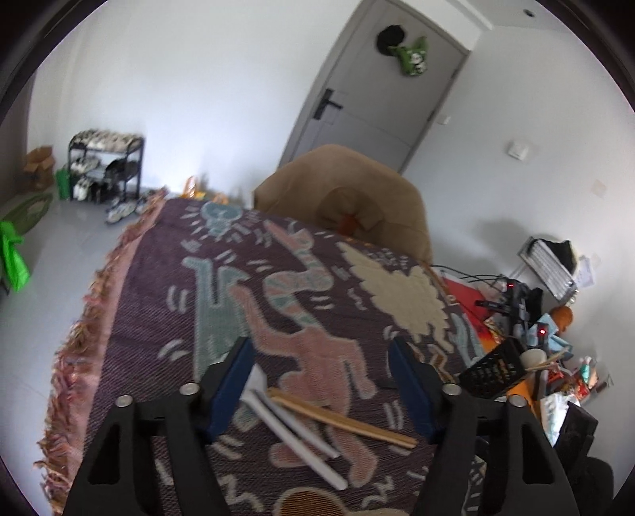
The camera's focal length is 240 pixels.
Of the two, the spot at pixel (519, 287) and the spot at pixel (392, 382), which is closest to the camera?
The spot at pixel (392, 382), it seems.
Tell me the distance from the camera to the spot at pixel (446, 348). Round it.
15 in.
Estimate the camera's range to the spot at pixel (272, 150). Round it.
Close to 55 in.
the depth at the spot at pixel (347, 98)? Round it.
Roughly 48 in from the viewpoint.
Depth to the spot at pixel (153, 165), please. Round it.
Somewhere near 50 in.
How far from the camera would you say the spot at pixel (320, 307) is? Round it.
13 in, roughly.
